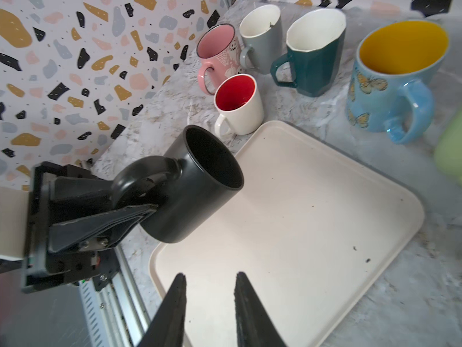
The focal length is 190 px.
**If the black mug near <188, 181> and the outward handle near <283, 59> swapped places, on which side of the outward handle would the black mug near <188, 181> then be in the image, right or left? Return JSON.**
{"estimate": "right"}

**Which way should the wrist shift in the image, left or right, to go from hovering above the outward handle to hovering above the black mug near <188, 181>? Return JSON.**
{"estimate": "left"}

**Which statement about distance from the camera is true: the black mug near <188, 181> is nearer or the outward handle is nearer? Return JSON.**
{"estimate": "the black mug is nearer"}

